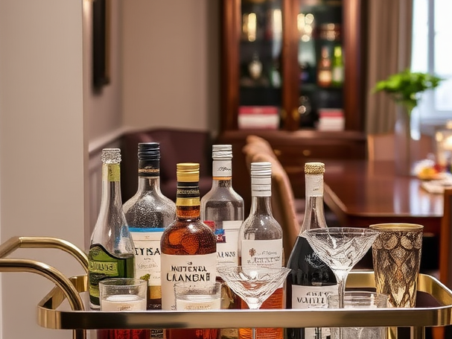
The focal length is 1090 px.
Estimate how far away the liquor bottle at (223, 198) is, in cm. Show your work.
Endpoints: (222, 144), (222, 262)
Actual size ≈ 21.6 cm
Size in the image = 262 − 144 = 118 px
Distance from the camera = focal length × actual size ÷ size in the image = 1090 × 21.6 ÷ 118 = 199.5 cm
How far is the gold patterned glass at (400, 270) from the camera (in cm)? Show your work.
Endpoints: (396, 223), (394, 306)
Actual size ≈ 14.3 cm
Size in the image = √((396 − 394)² + (306 − 223)²) = 83 px
Distance from the camera = focal length × actual size ÷ size in the image = 1090 × 14.3 ÷ 83 = 187.8 cm
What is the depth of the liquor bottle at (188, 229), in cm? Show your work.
Endpoints: (187, 162), (164, 310)
Actual size ≈ 24.5 cm
Size in the image = √((187 − 164)² + (310 − 162)²) = 150 px
Distance from the camera = focal length × actual size ÷ size in the image = 1090 × 24.5 ÷ 150 = 178.0 cm
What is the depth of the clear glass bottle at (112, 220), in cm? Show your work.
Endpoints: (118, 148), (95, 308)
Actual size ≈ 27.7 cm
Size in the image = √((118 − 95)² + (308 − 148)²) = 162 px
Distance from the camera = focal length × actual size ÷ size in the image = 1090 × 27.7 ÷ 162 = 186.4 cm
